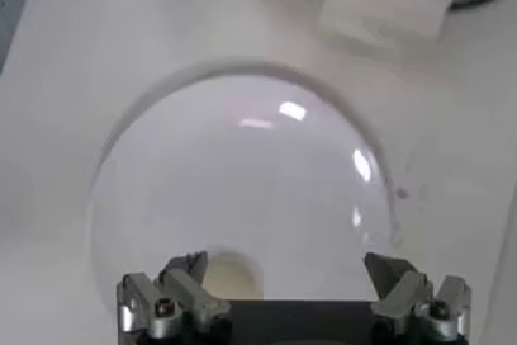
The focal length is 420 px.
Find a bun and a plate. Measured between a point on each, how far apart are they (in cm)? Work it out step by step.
Bun: at (226, 272), depth ≈ 44.2 cm
Plate: at (238, 183), depth ≈ 44.7 cm
Difference in the image plane ≈ 9.4 cm
Depth difference = 44.7 − 44.2 = 0.5 cm
Distance = √(difference in the image plane² + depth difference²) = √(9.4² + 0.5²) = 9.4 cm
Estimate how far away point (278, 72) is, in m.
0.46
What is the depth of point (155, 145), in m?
0.42
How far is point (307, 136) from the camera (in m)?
0.46
